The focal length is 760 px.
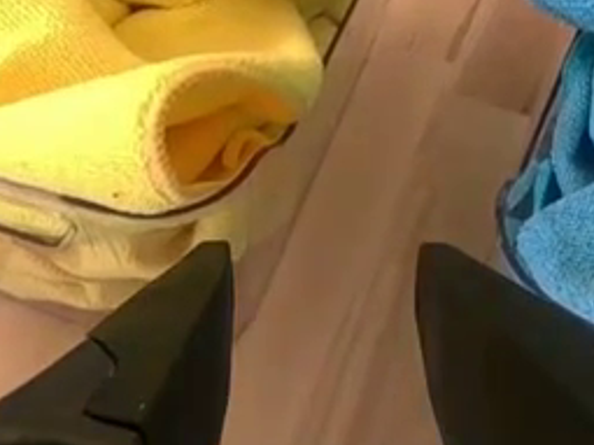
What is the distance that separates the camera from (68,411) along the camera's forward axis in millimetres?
62

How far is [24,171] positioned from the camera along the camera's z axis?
0.21 m

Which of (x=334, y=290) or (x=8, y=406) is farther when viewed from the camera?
(x=334, y=290)

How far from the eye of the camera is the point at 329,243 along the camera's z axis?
1.057ft

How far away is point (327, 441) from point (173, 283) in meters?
0.20

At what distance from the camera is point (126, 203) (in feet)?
0.64

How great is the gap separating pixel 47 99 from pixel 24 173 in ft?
0.07

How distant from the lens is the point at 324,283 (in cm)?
31.1

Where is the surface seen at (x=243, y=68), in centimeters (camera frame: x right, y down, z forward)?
(-1.4, -4.1, 19.6)

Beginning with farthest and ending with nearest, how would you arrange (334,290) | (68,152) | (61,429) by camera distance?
(334,290) > (68,152) > (61,429)

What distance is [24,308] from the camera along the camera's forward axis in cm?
30.5

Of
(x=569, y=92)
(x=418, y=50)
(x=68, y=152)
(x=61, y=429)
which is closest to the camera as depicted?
(x=61, y=429)

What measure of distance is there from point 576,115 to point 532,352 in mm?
196

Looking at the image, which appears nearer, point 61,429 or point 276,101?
point 61,429

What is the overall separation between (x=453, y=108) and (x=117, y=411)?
327 millimetres

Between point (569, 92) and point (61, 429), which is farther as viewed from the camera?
point (569, 92)

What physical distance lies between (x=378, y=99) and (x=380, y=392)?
0.15 m

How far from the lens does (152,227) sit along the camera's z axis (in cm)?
19.8

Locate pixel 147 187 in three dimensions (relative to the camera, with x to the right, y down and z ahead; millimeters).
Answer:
(-38, -9, 189)

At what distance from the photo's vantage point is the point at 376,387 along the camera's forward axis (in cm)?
28.5

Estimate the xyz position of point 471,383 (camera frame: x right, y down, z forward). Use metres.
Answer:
(0.020, 0.018, 0.088)

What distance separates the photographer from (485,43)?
396 millimetres

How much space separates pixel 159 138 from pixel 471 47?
0.25m
